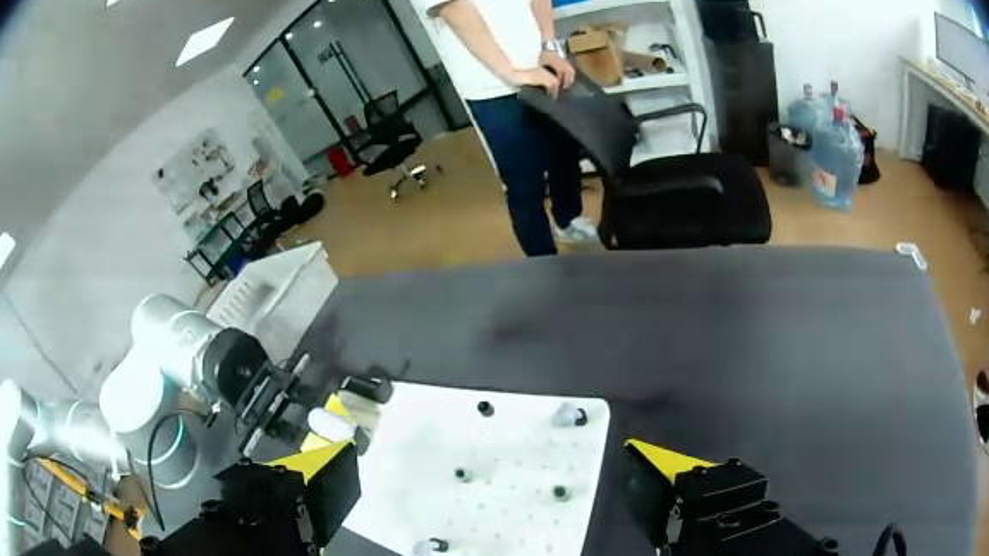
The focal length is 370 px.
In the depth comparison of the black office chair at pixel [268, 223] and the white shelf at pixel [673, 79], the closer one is the white shelf.
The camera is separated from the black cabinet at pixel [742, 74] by 114.9 centimetres.
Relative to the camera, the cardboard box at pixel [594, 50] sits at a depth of 120.3 centimetres.
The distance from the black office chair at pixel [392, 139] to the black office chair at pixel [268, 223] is 144.7 centimetres.
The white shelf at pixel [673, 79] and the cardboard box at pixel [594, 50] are 38.8 centimetres apart.
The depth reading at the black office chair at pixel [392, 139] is 262.5 centimetres.
